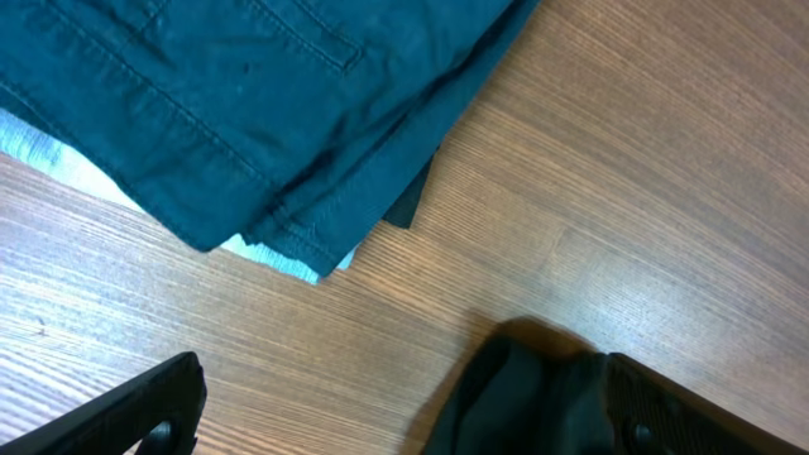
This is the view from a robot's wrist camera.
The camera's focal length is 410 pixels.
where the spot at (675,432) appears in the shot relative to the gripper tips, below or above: below
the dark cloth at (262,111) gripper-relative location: 5.6 cm to the left, 4.3 cm up, 9.4 cm forward
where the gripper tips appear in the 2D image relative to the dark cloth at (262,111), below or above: below
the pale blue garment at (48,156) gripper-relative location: 17.9 cm to the left, 1.5 cm up, 12.8 cm forward
